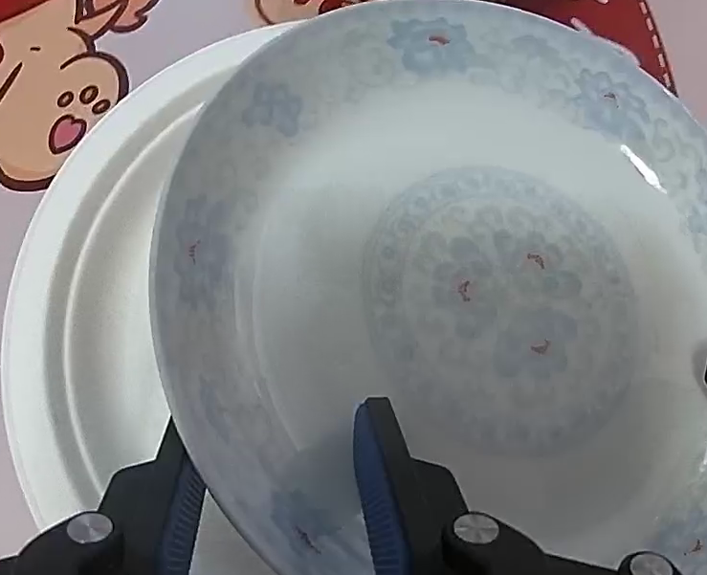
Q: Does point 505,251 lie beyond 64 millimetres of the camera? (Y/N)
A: Y
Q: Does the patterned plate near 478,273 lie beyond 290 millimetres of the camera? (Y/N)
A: N
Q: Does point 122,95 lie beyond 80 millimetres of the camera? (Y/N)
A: Y
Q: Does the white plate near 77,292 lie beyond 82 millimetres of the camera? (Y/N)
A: Y
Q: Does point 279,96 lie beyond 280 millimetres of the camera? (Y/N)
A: N
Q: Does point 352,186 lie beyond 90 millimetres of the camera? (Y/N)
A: Y
